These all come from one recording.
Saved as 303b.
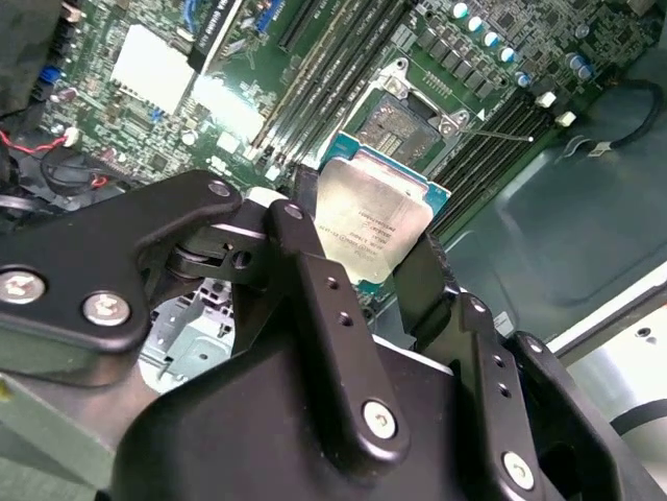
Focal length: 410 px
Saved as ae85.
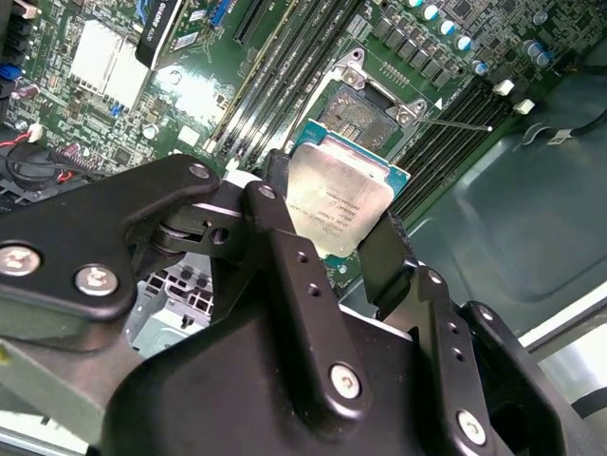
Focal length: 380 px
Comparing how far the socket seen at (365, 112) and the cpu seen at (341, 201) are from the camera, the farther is the socket.
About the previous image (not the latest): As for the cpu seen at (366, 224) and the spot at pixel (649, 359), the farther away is the spot at pixel (649, 359).
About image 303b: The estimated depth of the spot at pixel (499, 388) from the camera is 0.088 m.
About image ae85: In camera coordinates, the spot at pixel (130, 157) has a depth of 0.291 m.
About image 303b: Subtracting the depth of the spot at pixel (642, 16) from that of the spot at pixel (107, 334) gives -0.184 m.
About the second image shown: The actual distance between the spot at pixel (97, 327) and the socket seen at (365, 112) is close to 0.236 m.
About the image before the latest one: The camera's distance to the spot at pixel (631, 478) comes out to 0.082 m.
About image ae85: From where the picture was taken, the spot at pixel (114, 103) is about 0.267 m away.
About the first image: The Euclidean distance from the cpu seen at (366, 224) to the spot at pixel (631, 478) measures 0.100 m.
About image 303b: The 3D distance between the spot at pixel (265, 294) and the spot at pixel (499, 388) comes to 0.056 m.
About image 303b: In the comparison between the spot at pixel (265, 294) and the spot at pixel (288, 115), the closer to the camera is the spot at pixel (265, 294).
